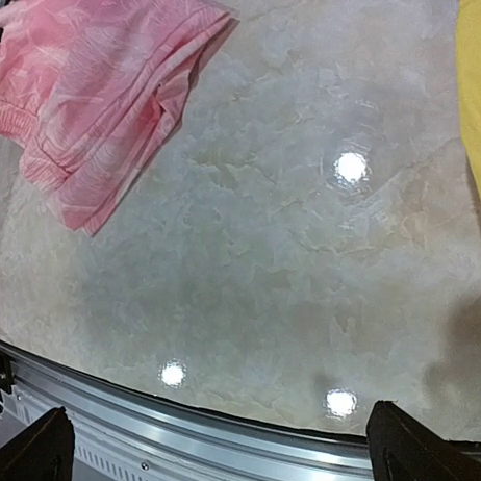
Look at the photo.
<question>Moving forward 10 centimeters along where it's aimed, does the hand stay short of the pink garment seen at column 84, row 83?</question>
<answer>Yes.</answer>
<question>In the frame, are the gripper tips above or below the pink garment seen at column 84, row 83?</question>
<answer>In the frame, the gripper tips are below the pink garment seen at column 84, row 83.</answer>
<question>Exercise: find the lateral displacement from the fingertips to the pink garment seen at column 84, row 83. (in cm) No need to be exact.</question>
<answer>Probably 13 centimeters left.</answer>
